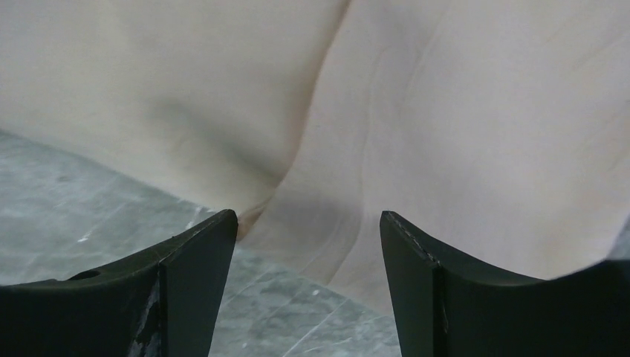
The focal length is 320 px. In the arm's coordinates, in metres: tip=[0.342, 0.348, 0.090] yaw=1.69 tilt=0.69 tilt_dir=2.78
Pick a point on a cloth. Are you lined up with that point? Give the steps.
Cloth: at (464, 133)
Spot straight below the gripper: (273, 176)
Offset right in the image ≈ 0.150 m
Offset up in the image ≈ 0.022 m
Image right, in the arm's axes = (cos(yaw), sin(yaw)) = (cos(1.69), sin(1.69)) = (-0.119, 0.993)
Image up, in the arm's axes = (-sin(yaw), cos(yaw)) = (-0.993, -0.119)
Move = offset right × image right + offset up × image up = 0.150 × (-0.119, 0.993) + 0.022 × (-0.993, -0.119) = (-0.040, 0.146) m
Target = tip + move = (0.342, 0.348) + (-0.040, 0.146) = (0.302, 0.494) m
Length of the move = √((-0.040)² + 0.146²) = 0.151 m
Lined up (within 0.02 m)? 0.151 ≥ 0.02, so no
